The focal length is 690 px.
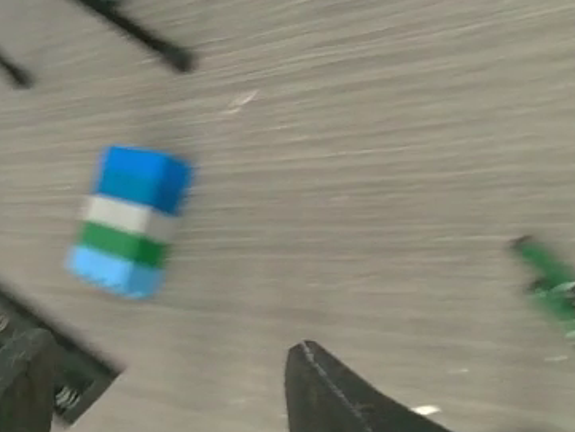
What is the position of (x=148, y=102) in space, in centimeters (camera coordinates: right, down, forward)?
(-10.8, -8.7, 53.1)

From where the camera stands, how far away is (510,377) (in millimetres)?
333

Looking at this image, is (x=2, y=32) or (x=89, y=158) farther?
(x=2, y=32)

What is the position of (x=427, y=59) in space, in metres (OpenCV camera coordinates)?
(0.075, -0.085, 0.404)

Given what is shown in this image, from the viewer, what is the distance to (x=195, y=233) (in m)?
0.468

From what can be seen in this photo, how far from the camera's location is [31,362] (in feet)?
0.396

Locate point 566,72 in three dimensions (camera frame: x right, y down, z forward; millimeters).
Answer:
(131, -67, 359)

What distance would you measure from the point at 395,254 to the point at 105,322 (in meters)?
0.231

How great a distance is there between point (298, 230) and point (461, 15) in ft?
0.480

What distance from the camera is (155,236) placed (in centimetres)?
46.8

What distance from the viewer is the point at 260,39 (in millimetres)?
481

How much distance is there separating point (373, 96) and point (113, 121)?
232 mm

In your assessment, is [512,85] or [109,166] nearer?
[512,85]

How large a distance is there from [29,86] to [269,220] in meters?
0.333

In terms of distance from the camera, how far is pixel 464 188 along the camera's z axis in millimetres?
371

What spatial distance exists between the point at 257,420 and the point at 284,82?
0.704 feet

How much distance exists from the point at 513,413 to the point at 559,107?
5.77 inches

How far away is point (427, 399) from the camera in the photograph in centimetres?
35.0

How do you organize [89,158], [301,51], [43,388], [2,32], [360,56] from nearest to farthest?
[43,388] → [360,56] → [301,51] → [89,158] → [2,32]

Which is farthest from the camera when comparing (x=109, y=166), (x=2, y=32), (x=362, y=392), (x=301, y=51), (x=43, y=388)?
(x=2, y=32)

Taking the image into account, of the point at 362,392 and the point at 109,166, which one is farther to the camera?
the point at 109,166

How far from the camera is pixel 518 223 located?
350 mm

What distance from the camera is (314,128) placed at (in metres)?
0.434
